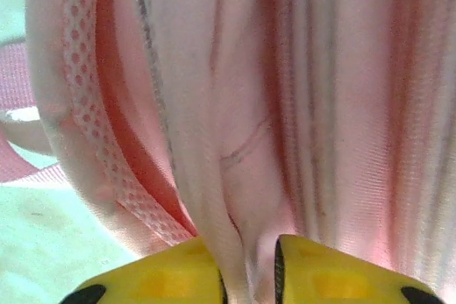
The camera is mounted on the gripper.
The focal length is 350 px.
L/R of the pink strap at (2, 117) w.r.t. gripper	left
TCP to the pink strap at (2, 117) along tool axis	5.8 centimeters
